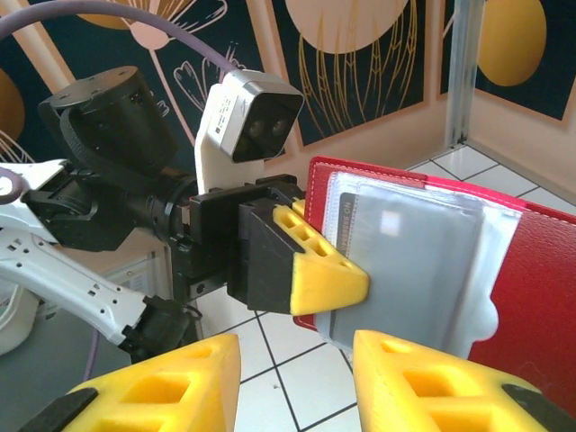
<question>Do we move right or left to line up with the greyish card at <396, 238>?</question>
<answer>right</answer>
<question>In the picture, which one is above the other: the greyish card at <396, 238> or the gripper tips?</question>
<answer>the greyish card at <396, 238></answer>
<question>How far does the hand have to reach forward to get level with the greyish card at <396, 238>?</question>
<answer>71 millimeters</answer>
